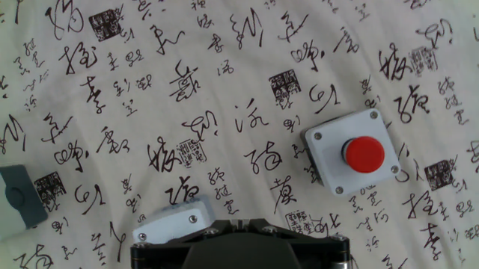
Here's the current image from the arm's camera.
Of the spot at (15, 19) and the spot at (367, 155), the spot at (367, 155) is higher.
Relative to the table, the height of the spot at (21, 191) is 3 centimetres.
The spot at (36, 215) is 2 centimetres above the table.
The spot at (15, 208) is 5 centimetres above the table.
